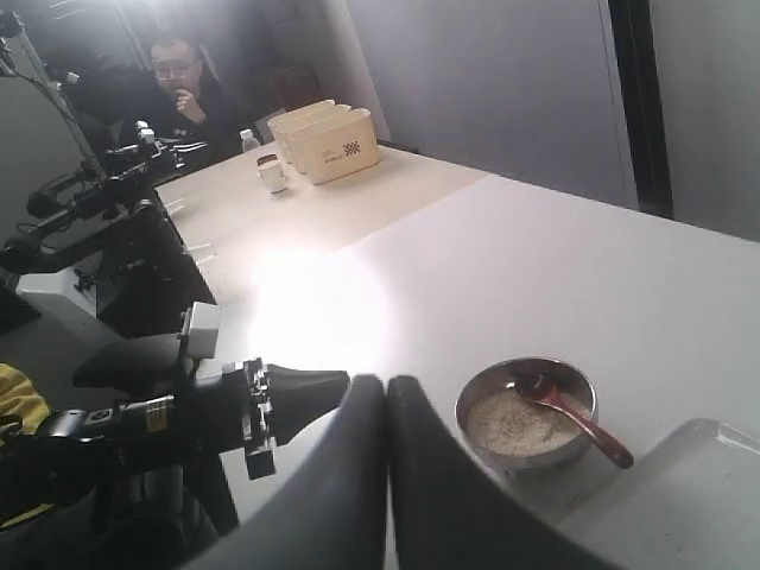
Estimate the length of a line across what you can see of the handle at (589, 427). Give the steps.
Actual size ≈ 8.2 cm
Endpoints: (567, 407), (631, 466)
Size in pixels = sqrt((631 - 567)^2 + (466 - 407)^2) = 87 px
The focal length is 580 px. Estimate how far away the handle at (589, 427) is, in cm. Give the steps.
Depth = focal length * actual size / size in pixels = 580 * 8.2 / 87 = 54.7 cm
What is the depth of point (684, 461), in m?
0.549
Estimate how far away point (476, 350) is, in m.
0.779
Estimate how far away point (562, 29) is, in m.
1.302
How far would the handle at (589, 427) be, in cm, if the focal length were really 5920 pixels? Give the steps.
Depth = focal length * actual size / size in pixels = 5920 * 8.2 / 87 = 558.0 cm
